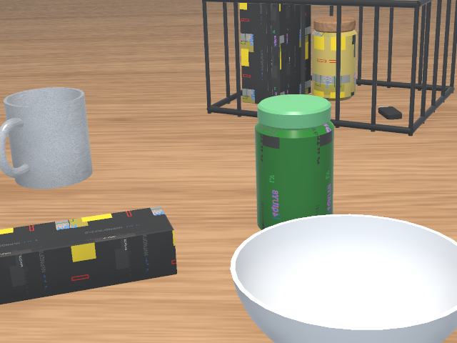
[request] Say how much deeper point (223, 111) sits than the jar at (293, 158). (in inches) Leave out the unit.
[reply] 15.8
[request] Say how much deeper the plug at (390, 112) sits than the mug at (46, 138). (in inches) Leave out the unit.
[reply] 8.2
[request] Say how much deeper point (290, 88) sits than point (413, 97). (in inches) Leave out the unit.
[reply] 6.9
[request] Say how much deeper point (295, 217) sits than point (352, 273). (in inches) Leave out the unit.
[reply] 3.1
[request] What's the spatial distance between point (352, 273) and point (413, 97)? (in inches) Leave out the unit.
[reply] 15.4
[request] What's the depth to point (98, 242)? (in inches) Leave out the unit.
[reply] 21.1
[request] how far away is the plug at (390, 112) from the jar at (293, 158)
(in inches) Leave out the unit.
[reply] 15.6
